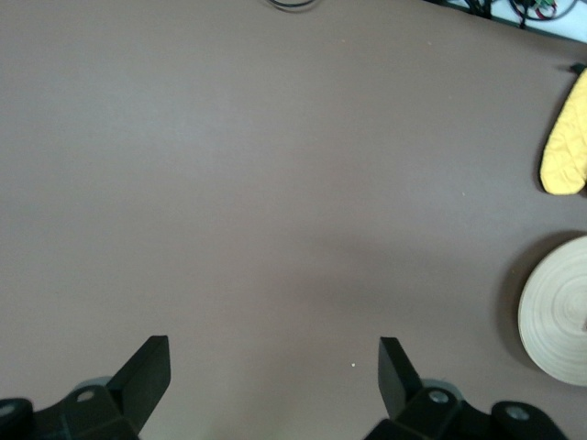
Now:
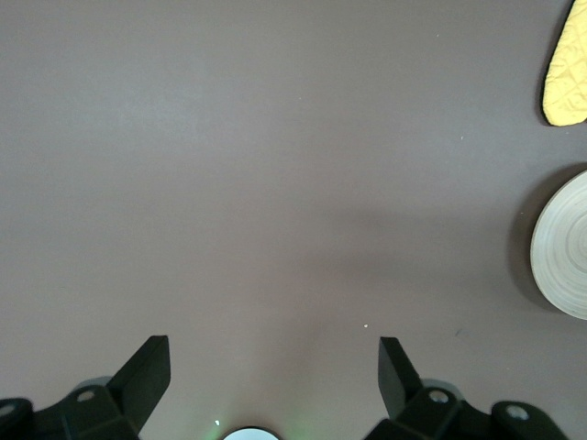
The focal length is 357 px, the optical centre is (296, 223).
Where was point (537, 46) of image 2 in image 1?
[539, 119]
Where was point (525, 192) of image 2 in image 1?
[517, 251]
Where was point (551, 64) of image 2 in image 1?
[550, 137]
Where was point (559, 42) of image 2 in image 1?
[559, 118]
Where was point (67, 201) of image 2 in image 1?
[78, 208]
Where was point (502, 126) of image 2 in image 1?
[501, 188]
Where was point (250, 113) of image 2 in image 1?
[267, 146]
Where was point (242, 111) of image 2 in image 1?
[259, 144]
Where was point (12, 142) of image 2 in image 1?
[34, 146]
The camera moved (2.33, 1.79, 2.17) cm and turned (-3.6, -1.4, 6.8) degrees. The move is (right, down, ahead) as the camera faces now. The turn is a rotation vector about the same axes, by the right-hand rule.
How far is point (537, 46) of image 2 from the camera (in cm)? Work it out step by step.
Same point in image 1: (539, 119)
Lens distortion: small
Corrected for the turn = (539, 119) rotated by (3.6, 1.4, -6.8) degrees = (542, 62)
Shift in y = 62 - 46 = 16 px
Pixels from centre = 62 - 223 = -161 px
Depth = (focal length * move down - pixels from centre * move ahead) / shift = (357 * 1.79 - (-161) * 2.17) / 16 = (639.03 - (-349.37)) / 16 = 988.4 / 16 = 61.8 cm
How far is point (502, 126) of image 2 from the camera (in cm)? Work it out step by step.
Same point in image 1: (501, 188)
Lens distortion: small
Corrected for the turn = (501, 188) rotated by (3.6, 1.4, -6.8) degrees = (508, 139)
Shift in y = 139 - 126 = 13 px
Pixels from centre = 139 - 223 = -84 px
Depth = (focal length * move down - pixels from centre * move ahead) / shift = (357 * 1.79 - (-84) * 2.17) / 13 = (639.03 - (-182.28)) / 13 = 821.31 / 13 = 63.2 cm
